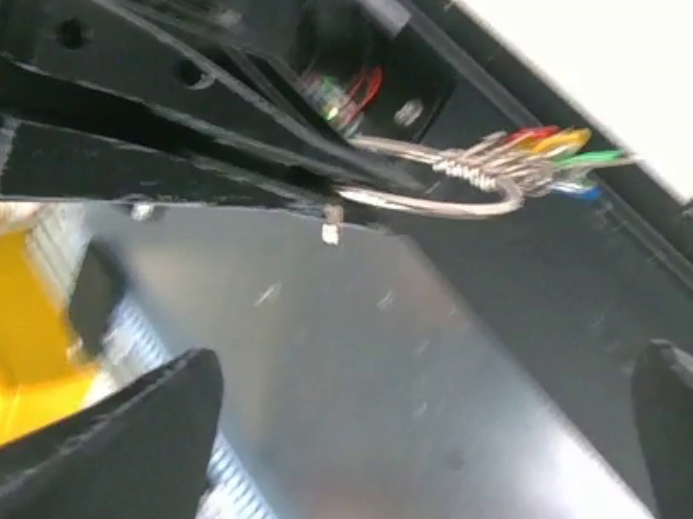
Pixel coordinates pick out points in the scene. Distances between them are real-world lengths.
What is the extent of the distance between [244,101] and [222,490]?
0.640 m

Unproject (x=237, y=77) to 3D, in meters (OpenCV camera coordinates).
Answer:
(-0.033, -0.057, 0.240)

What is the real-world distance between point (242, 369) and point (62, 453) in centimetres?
64.5

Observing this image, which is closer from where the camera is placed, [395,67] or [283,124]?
[283,124]

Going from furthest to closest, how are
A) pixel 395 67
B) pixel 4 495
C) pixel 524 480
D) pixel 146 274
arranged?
pixel 146 274 → pixel 395 67 → pixel 524 480 → pixel 4 495

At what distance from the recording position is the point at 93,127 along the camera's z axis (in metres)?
0.208

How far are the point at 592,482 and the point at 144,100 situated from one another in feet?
1.293

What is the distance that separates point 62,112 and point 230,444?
0.600m

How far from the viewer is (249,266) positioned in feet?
2.301

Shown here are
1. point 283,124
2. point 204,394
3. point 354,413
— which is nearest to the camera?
point 204,394

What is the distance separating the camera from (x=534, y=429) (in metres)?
0.501

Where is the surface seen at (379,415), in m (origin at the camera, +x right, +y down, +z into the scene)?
(0.029, 0.128, 0.605)

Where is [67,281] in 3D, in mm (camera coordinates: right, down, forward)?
(-338, 28, 950)

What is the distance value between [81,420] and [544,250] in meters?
0.410

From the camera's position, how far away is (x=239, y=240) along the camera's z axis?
708mm

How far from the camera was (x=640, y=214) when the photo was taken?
0.435m

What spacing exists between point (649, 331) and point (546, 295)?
0.241ft

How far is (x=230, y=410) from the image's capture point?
29.57 inches

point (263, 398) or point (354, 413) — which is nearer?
point (354, 413)

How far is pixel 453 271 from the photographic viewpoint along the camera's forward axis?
0.535 m

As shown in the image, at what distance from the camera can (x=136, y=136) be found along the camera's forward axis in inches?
8.44

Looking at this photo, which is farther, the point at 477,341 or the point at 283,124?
the point at 477,341

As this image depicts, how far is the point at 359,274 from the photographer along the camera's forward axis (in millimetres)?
602
